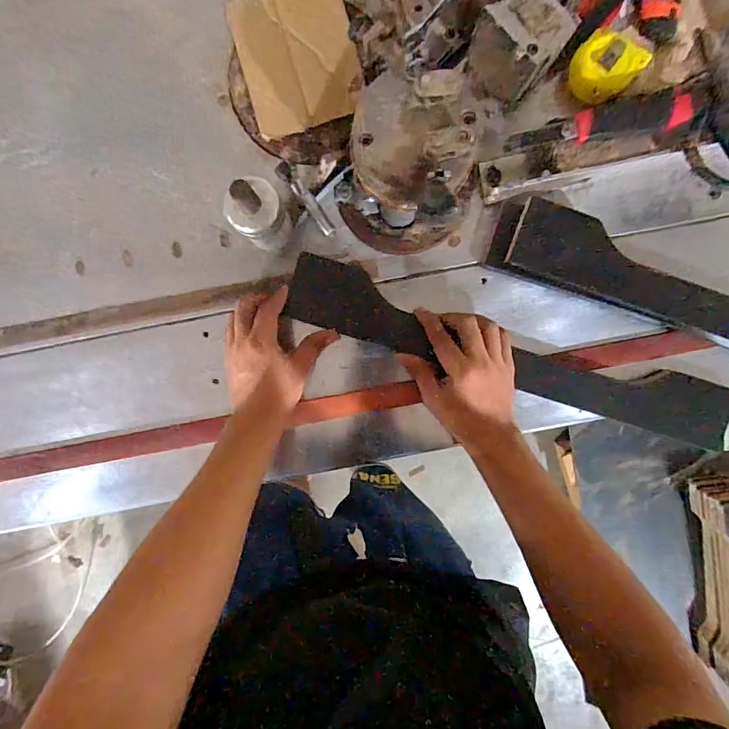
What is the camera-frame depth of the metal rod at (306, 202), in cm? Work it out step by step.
Edges: (280, 162), (335, 233)
Actual size across the view ≈ 10.2 cm
Size in the image = √((335 - 280)² + (233 - 162)²) = 90 px
Focal length ≈ 430 px
Distance from the camera = focal length · actual size / size in the image = 430 · 10.2 / 90 = 48.7 cm
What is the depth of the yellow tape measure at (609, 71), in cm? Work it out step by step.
Edges: (636, 35), (573, 98)
Actual size across the view ≈ 10.1 cm
Size in the image = √((636 - 573)² + (98 - 35)²) = 89 px
Distance from the camera = focal length · actual size / size in the image = 430 · 10.1 / 89 = 48.8 cm
